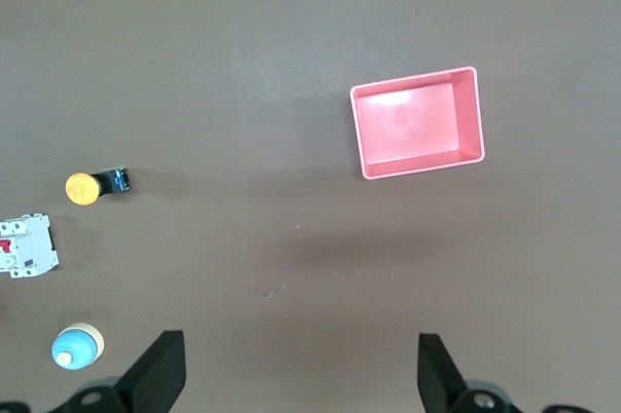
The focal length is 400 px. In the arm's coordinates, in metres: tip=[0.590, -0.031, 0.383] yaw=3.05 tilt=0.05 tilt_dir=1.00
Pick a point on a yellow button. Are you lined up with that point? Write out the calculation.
Yellow button: pixel (83, 187)
Going straight down, the gripper lands at: (327, 196)
Gap right in the image ≈ -0.287 m
Gap up in the image ≈ 0.026 m
Image right, in the arm's axes = (cos(yaw), sin(yaw)) = (cos(3.05), sin(3.05)) = (-0.996, 0.091)
Image up, in the arm's axes = (-sin(yaw), cos(yaw)) = (-0.091, -0.996)
Move = gap right * image right + gap up * image up = -0.287 * (-0.996, 0.091) + 0.026 * (-0.091, -0.996) = (0.283, -0.052) m
New position = tip + move = (0.590, -0.031) + (0.283, -0.052) = (0.873, -0.083) m
Distance to move = sqrt(0.283^2 + (-0.052)^2) = 0.288 m
Lined up (within 0.02 m)? 0.288 >= 0.02, so no
